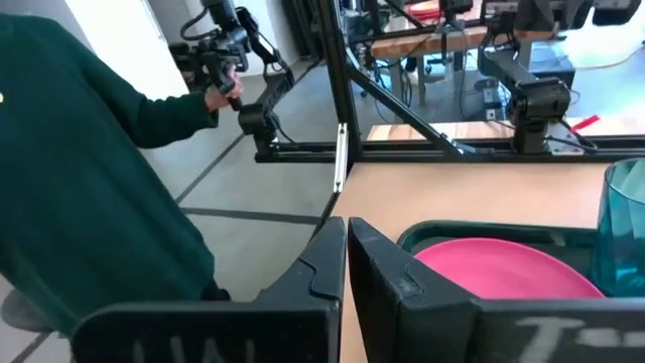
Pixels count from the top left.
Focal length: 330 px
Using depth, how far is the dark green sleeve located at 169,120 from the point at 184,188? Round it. 83 in
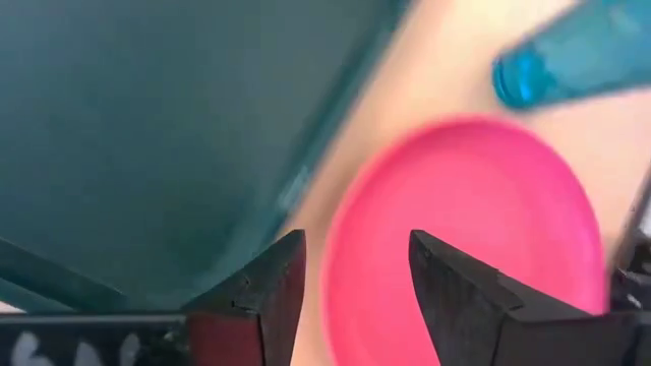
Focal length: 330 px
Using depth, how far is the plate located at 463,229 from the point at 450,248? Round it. 9 in
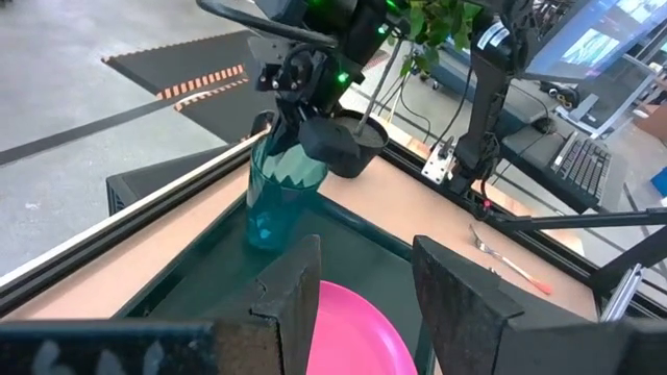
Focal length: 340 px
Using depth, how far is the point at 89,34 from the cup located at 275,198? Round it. 116 in
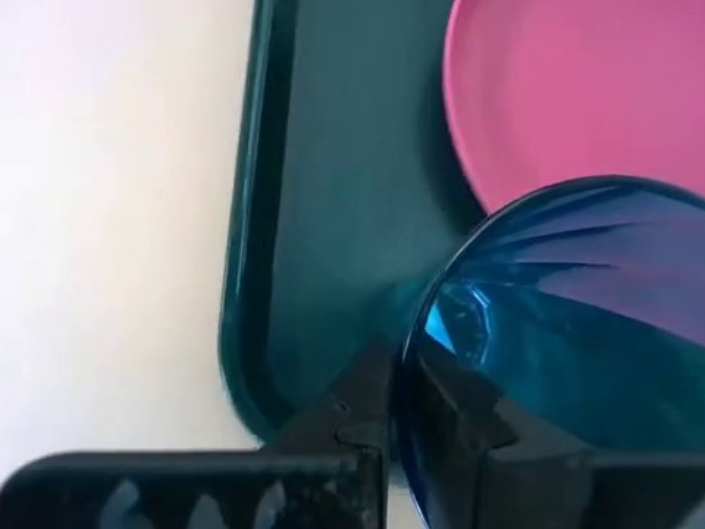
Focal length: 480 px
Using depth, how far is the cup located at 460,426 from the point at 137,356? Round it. 10 in
